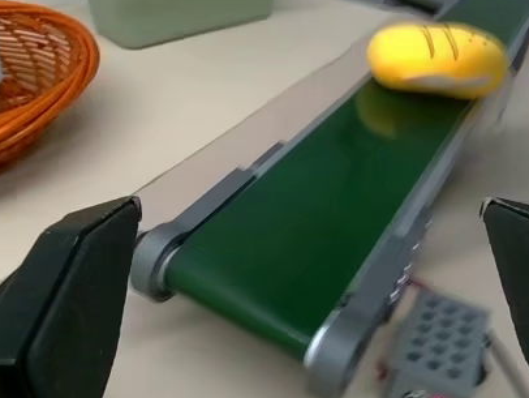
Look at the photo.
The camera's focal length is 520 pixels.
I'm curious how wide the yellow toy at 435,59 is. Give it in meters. 0.050
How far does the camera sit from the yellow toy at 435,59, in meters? 0.350
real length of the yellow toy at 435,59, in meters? 0.099
